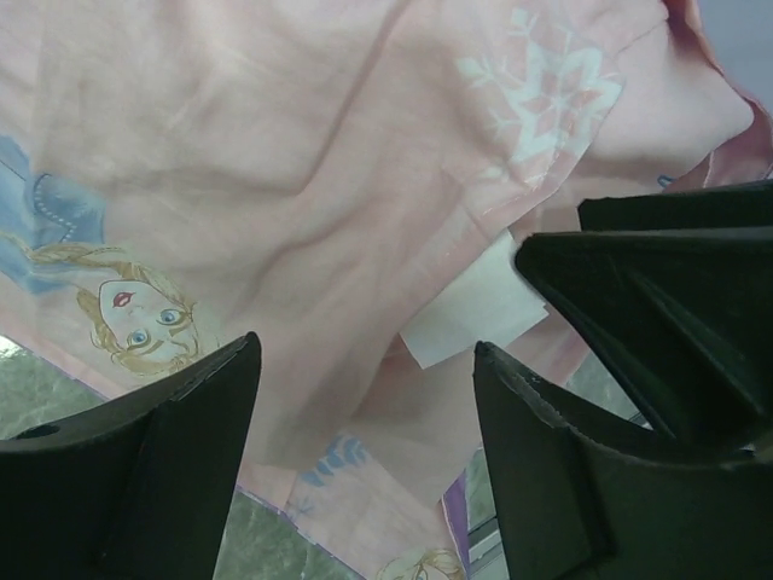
**Would a rightward motion of the gripper carry it away from the white snowflake seen at [544, 92]? Reply YES or NO.**
NO.

**Which sideways direction should the gripper take to stay clear of the small white label seen at [474, 312]?**
Left.

**Vertical direction only, in the image: which way is the small white label seen at [474, 312] from the white snowflake seen at [544, 92], up or down?**
Down.

